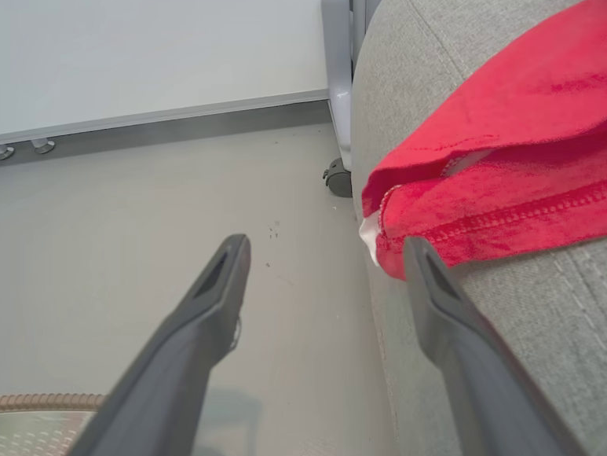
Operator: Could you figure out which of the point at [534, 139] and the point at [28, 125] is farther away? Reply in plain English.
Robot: The point at [28, 125] is deeper.
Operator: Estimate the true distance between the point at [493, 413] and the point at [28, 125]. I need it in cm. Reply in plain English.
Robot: Looks like 87.3 centimetres.
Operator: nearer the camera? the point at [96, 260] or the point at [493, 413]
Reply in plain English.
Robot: The point at [493, 413], it seems.
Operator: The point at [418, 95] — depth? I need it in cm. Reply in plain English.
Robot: Roughly 22.8 centimetres from the viewpoint.
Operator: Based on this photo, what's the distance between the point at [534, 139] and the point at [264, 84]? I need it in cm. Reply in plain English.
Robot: About 62.5 centimetres, straight-line.
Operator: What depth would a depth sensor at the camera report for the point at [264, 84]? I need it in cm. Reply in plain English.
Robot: It's about 68.6 centimetres away.
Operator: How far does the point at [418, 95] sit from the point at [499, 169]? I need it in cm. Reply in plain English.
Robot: 11.3 centimetres or so.
